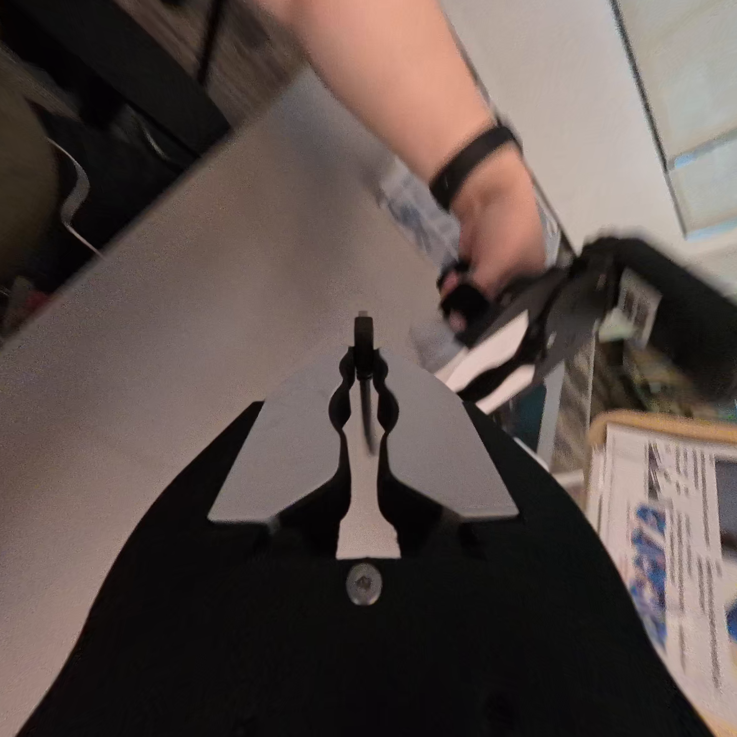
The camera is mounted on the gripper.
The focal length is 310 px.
(1) The surface at 564,261: how much farther than the surface at 682,164?
Solution: 66.9 cm.
(2) is the surface at 643,450 behind the surface at 433,475 depth-wise
Yes or no?
Solution: Yes.
(3) Distance to the surface at 723,261 exceeds distance to the surface at 12,734 by how much?
Solution: 228.7 cm.
(4) Tell me the distance from the camera to the surface at 413,285.
Solution: 45.1 cm.
(5) Please give distance of the surface at 723,261 from the surface at 564,261.
Solution: 110.1 cm.
